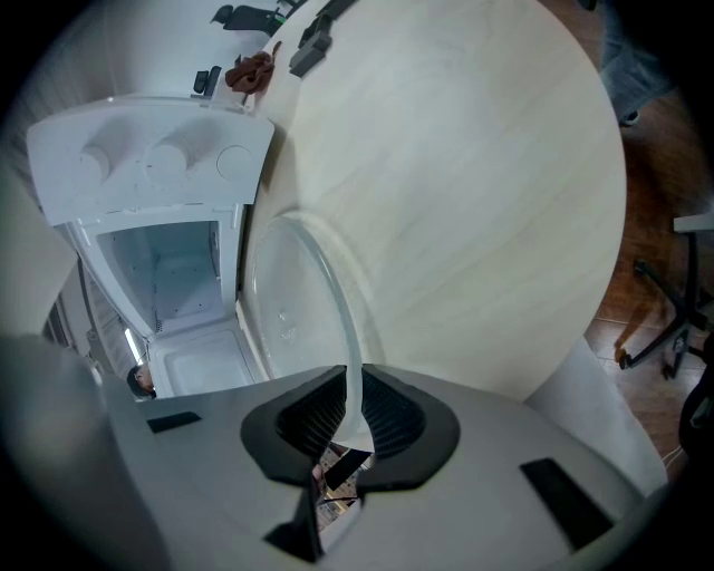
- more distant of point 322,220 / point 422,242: point 322,220
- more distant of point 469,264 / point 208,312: point 208,312
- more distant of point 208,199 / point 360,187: point 208,199
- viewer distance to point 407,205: 7.7 cm
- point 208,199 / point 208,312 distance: 33.5 cm
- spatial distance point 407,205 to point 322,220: 6.7 cm
